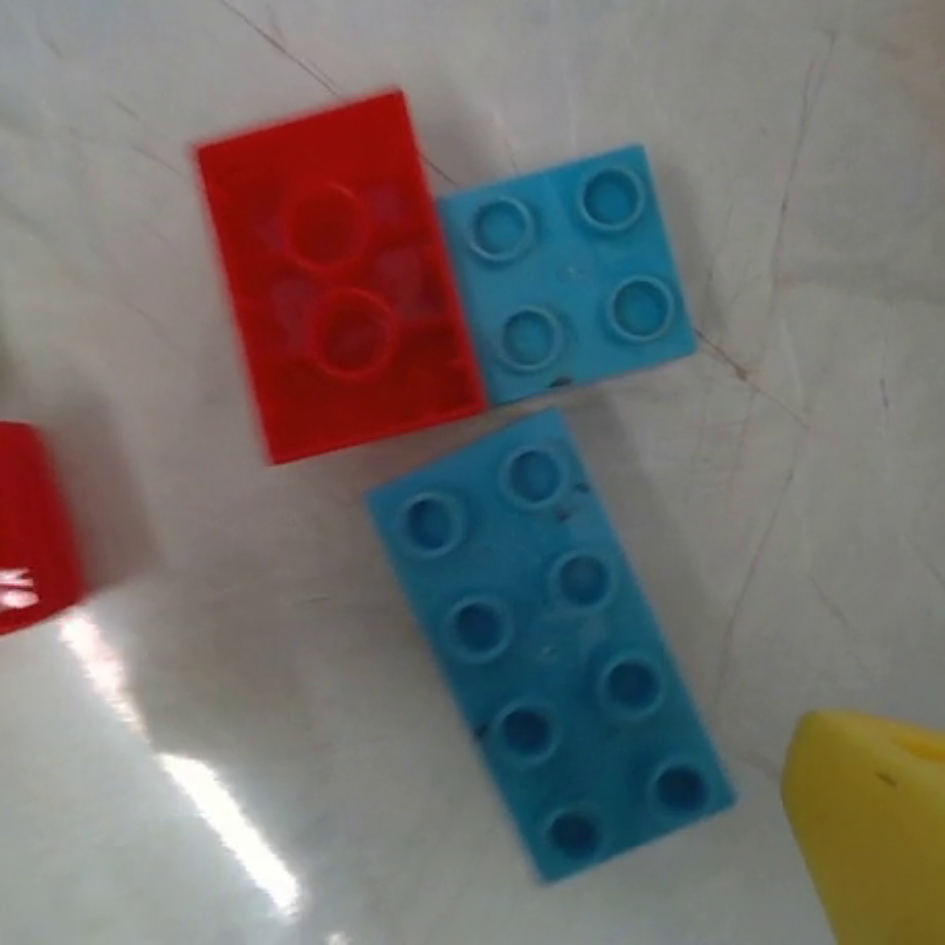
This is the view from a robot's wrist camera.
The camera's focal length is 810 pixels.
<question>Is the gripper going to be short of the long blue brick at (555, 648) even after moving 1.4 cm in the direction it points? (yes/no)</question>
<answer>Yes</answer>
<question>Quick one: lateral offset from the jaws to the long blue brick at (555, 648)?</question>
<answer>2.5 cm to the right to line up with the long blue brick at (555, 648).</answer>
